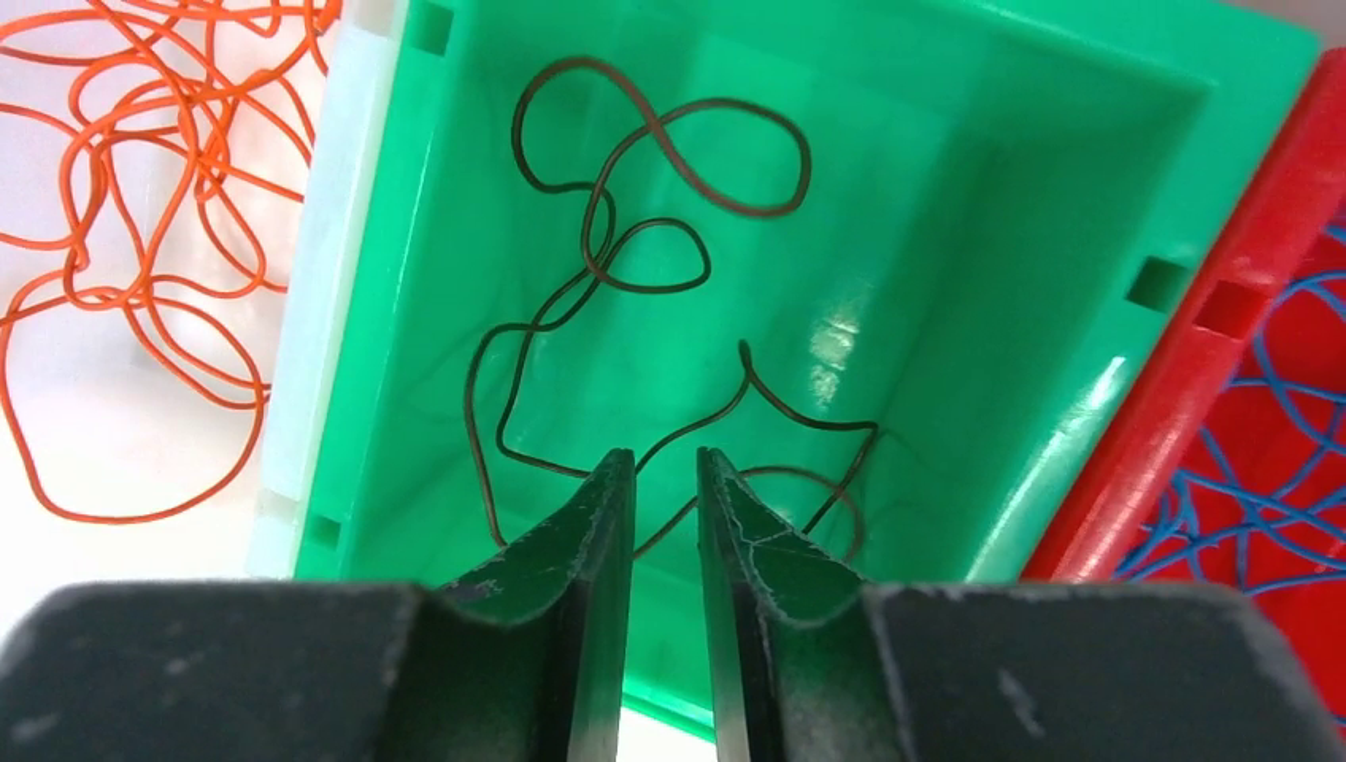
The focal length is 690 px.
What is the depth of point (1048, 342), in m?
0.110
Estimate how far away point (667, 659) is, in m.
0.175
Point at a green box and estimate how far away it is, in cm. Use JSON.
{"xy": [1040, 130], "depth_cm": 13.1}
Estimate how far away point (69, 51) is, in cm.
18.9
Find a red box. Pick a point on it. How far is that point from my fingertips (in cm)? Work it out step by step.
Where the fingertips would meet: at (662, 461), depth ≈ 15.0 cm
Red box: at (1297, 191), depth ≈ 9.1 cm
Forward = object depth − fingertip depth = 9.1 − 15.0 = -5.9 cm
Right of the fingertips ≈ 8.5 cm
Down from the fingertips ≈ -4.2 cm
Total distance = √(forward² + right² + down²) = √((-5.9)² + 8.5² + (-4.2)²) = 11.2 cm
